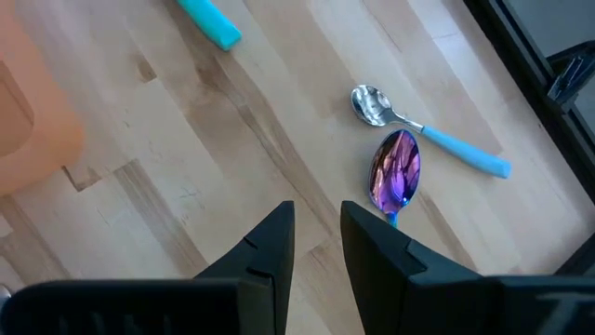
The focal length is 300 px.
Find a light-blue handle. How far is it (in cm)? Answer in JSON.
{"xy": [482, 161], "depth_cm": 26.0}
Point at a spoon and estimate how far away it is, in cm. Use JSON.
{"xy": [373, 107], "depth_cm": 24.6}
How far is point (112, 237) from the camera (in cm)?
20.7
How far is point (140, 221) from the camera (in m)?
0.21
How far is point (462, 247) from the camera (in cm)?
25.9
